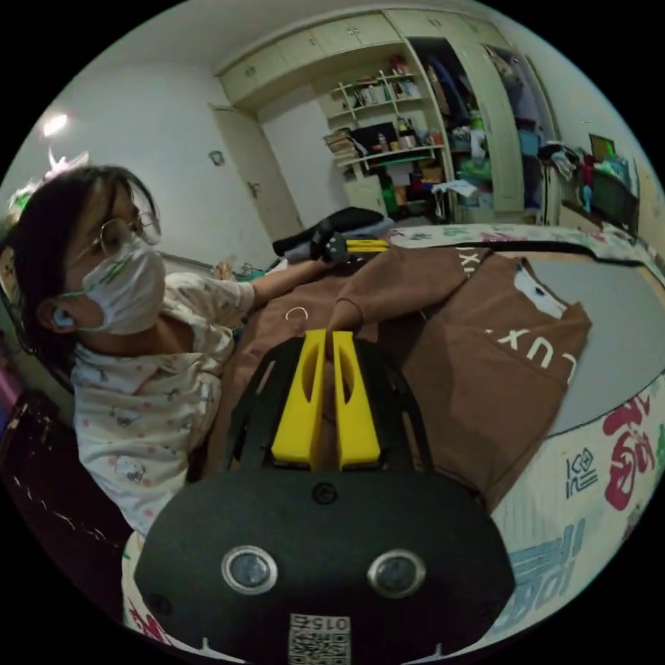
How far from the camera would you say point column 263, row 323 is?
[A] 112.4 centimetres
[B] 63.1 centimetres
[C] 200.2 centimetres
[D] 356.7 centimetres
B
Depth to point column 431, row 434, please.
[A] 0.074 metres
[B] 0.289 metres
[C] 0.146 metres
B
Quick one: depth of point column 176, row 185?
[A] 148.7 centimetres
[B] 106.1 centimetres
A
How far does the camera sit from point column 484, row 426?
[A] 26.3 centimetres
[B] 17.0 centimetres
A
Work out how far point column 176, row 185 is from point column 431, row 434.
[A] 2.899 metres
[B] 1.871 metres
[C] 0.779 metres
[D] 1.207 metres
A
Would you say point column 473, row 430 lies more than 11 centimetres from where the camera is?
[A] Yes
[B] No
A
